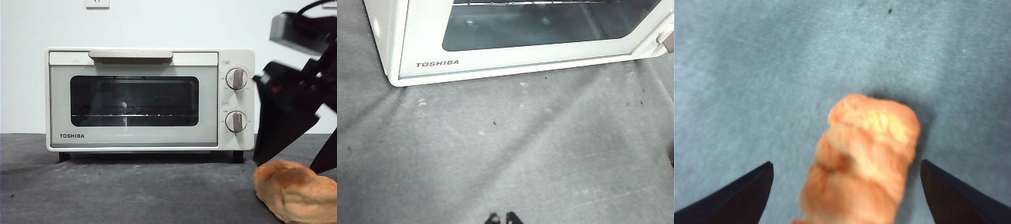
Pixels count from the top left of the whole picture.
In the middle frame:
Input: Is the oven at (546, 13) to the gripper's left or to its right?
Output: right
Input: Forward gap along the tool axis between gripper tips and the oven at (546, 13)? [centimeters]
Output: 36.8
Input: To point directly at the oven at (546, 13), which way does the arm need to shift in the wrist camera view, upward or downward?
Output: up
